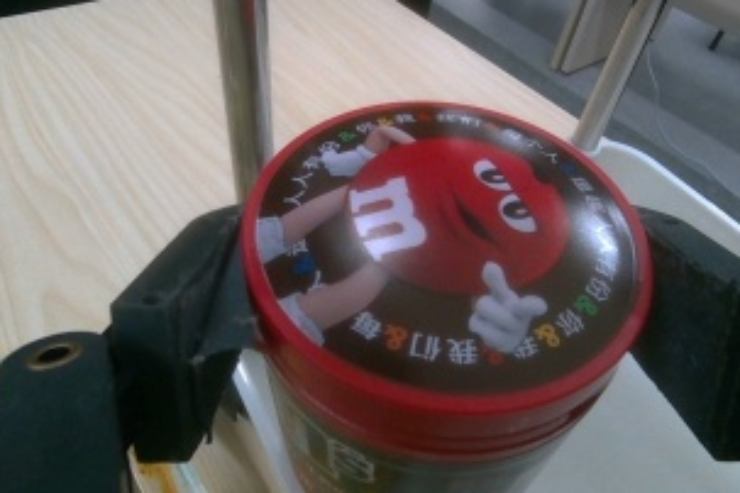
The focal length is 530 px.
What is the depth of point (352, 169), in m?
0.088
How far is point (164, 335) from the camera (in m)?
0.064
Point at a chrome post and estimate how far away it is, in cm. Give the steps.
Pixel: (238, 42)
Edge pixels: (221, 55), (267, 51)
Span in pixels = √((267 − 221)² + (55 − 51)²) = 46 px
Physical span ≈ 1.0 cm
Depth = focal length × physical span ÷ span in pixels = 530 × 1.0 ÷ 46 = 11.5 cm
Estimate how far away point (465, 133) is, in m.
0.096
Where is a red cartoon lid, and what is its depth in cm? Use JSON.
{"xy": [440, 228], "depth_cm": 8.0}
